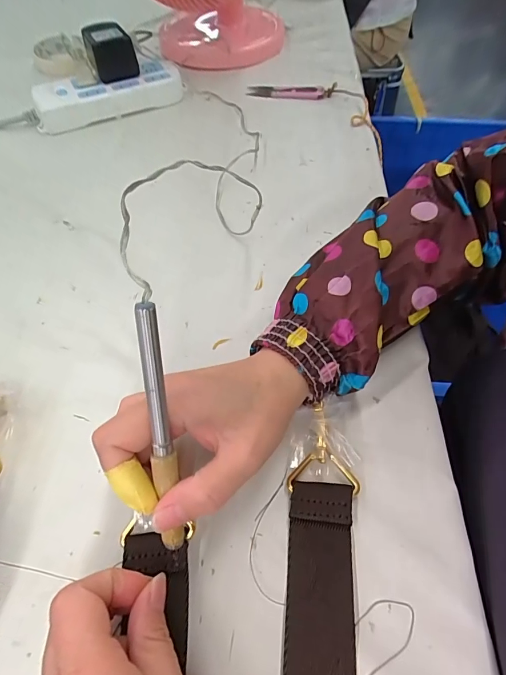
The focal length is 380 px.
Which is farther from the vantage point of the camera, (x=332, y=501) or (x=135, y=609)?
(x=332, y=501)

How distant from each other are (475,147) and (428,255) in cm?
9.2

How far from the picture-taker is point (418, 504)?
225 mm

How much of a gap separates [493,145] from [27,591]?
0.392 m

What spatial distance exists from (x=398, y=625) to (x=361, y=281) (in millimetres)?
188

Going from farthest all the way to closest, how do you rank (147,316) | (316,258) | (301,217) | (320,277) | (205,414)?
(301,217)
(316,258)
(320,277)
(205,414)
(147,316)

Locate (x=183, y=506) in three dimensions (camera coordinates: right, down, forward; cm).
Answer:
(-3.2, 7.7, 17.2)

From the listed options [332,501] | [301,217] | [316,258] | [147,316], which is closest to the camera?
[147,316]

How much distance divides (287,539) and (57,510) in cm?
14.0

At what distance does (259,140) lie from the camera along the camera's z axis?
445 mm

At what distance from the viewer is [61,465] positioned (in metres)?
0.245

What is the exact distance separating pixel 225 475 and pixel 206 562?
0.073 meters

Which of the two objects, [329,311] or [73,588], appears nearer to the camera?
[73,588]

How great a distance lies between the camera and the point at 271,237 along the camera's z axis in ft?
1.167

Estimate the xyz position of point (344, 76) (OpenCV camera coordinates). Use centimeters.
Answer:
(13.1, -37.2, 53.7)

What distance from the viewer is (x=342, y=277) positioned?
0.238m

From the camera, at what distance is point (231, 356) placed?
0.290 meters

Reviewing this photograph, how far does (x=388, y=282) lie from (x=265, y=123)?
1.042ft

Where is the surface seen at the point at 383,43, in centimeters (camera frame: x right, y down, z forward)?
(37.8, -85.2, 108.9)

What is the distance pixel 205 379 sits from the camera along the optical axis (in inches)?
7.64

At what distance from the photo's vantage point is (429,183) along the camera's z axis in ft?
0.904

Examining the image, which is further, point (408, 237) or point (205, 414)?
point (408, 237)

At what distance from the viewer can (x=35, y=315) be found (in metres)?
0.310
